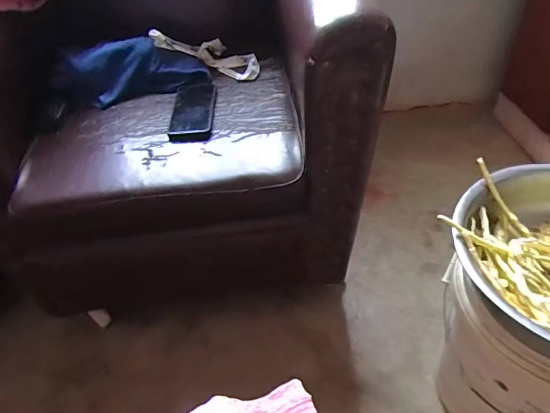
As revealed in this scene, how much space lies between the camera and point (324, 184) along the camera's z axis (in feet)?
2.212

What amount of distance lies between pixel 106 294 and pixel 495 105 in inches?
53.88

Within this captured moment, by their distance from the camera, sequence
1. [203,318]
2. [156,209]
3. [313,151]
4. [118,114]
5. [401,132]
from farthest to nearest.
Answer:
[401,132] > [203,318] > [156,209] > [118,114] > [313,151]

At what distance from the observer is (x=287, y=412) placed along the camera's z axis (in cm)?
37.0

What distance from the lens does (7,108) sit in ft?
2.522

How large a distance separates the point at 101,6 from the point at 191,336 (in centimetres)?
77.4

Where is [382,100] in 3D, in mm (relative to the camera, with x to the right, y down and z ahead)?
(158, -156, 598)

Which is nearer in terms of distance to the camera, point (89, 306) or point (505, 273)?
point (505, 273)

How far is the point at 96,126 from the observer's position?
768mm

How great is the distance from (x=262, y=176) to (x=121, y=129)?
0.296 metres

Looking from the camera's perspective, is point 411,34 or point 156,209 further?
point 411,34

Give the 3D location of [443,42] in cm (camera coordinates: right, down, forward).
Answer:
(56.4, -54.6, 135.2)

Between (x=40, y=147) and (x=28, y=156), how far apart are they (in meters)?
0.026

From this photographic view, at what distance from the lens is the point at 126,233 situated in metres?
0.894

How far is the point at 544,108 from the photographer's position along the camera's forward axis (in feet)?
3.745

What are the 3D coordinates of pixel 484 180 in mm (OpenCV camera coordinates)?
(324, -40, 625)

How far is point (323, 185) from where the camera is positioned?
674 millimetres

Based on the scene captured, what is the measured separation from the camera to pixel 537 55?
113.3cm

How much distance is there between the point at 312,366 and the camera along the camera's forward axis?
2.845 feet

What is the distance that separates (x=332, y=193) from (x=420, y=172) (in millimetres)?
931

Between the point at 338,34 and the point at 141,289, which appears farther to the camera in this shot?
the point at 141,289

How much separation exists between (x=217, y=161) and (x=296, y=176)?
0.138m

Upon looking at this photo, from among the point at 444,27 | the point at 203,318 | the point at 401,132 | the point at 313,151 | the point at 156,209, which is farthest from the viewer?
the point at 401,132
